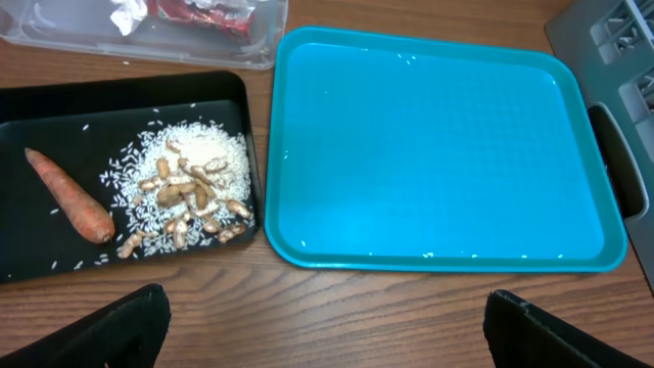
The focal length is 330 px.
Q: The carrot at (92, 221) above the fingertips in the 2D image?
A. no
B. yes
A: B. yes
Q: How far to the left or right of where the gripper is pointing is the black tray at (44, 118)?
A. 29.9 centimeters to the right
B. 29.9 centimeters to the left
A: B. 29.9 centimeters to the left
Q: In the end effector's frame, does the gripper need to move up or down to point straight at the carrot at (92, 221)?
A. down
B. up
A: A. down
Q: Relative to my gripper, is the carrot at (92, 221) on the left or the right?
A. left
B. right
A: A. left
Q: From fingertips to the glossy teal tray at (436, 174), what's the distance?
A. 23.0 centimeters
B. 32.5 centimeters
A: B. 32.5 centimeters
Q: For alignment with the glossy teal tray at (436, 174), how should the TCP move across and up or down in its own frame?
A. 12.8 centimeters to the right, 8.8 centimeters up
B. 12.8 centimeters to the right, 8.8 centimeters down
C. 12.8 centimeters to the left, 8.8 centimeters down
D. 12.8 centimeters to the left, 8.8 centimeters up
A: B. 12.8 centimeters to the right, 8.8 centimeters down
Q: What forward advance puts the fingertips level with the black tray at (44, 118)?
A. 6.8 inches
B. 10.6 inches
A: B. 10.6 inches
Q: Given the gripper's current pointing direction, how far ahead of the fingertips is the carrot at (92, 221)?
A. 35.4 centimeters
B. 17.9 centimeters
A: B. 17.9 centimeters
